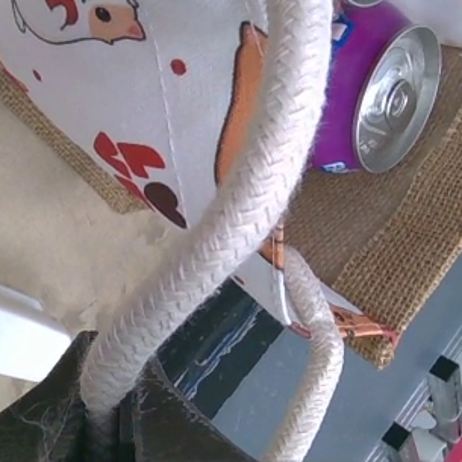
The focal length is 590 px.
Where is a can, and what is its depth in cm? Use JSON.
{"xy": [385, 71], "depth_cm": 19.9}
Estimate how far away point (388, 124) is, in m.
0.21
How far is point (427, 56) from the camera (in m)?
0.21
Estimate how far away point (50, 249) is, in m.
0.29
